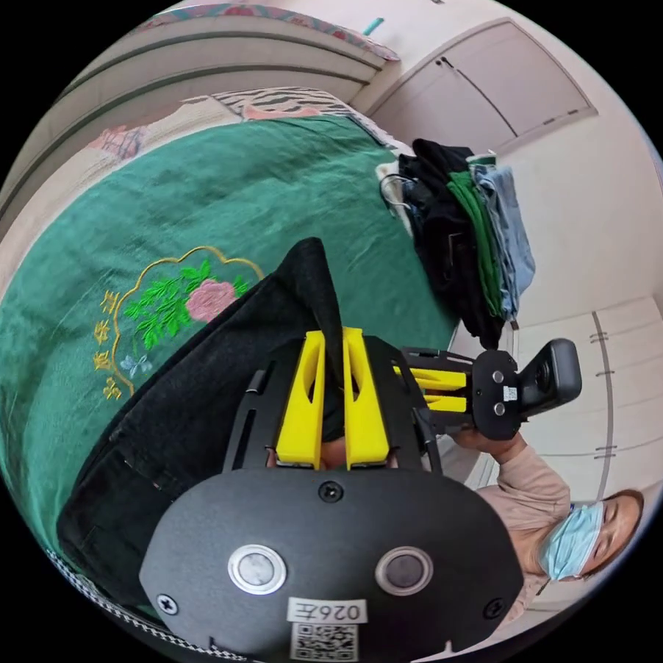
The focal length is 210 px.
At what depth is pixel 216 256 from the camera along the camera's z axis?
32.3 centimetres

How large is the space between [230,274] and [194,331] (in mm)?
115

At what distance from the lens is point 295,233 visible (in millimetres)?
407

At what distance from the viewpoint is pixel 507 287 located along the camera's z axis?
47.2 centimetres

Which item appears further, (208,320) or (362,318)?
(362,318)

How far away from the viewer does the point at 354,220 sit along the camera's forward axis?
1.626ft

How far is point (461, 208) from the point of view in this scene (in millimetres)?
417

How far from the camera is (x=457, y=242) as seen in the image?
1.579 ft

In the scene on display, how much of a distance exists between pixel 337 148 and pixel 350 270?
1.540ft

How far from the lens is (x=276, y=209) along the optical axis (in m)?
0.393

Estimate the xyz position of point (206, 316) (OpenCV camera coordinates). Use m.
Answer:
(-0.207, -0.025, 0.305)

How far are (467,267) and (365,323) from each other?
0.355 m

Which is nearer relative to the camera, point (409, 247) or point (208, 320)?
point (208, 320)

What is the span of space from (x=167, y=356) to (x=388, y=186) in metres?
0.745

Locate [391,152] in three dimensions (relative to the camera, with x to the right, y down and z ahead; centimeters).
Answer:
(25.3, -77.6, 67.4)

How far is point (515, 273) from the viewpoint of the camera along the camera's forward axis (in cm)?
45.2

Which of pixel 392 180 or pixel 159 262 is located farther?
pixel 392 180

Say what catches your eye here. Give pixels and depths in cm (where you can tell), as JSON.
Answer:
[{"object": "green embroidered bed cover", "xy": [225, 195], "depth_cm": 34.2}, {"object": "masked person", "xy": [570, 534]}, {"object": "black jeans", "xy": [203, 385]}]
